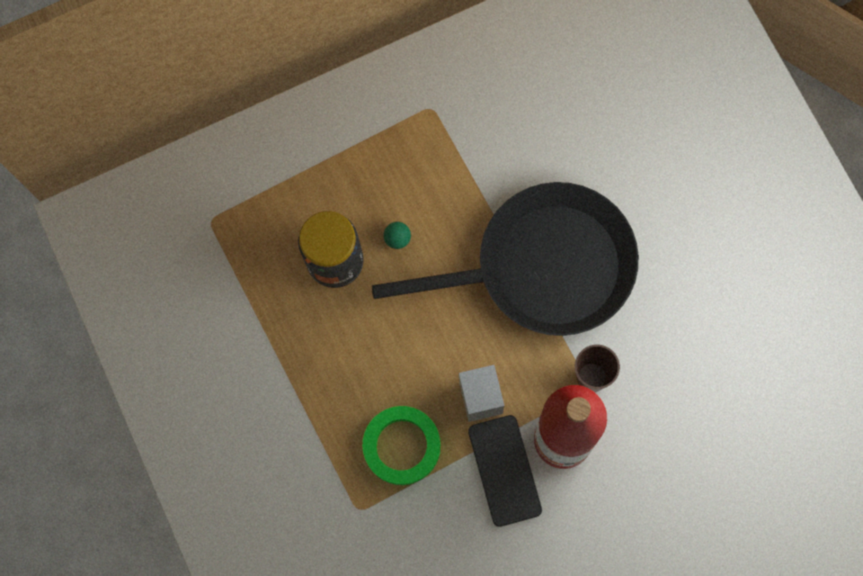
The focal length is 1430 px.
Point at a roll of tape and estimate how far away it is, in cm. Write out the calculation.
Location: (397, 417)
Endpoints: (362, 445), (440, 445)
Span in pixels = 440 - 362 = 78 px
Real span ≈ 11.5 cm
Depth = focal length * real span / span in pixels = 1430 * 11.5 / 78 = 210.8 cm
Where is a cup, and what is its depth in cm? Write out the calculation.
Location: (597, 367)
Endpoints: (577, 358), (617, 376)
Span in pixels = sqrt((617 - 577)^2 + (376 - 358)^2) = 44 px
Real span ≈ 6.5 cm
Depth = focal length * real span / span in pixels = 1430 * 6.5 / 44 = 211.2 cm
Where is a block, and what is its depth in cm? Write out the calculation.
Location: (481, 393)
Endpoints: (475, 369), (487, 417)
Span in pixels = sqrt((487 - 475)^2 + (417 - 369)^2) = 49 px
Real span ≈ 7.2 cm
Depth = focal length * real span / span in pixels = 1430 * 7.2 / 49 = 210.1 cm
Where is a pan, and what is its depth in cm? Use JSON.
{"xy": [549, 260], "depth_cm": 220.3}
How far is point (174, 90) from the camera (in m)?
2.244
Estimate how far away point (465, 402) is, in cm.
211.3
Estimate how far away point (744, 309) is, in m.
2.184
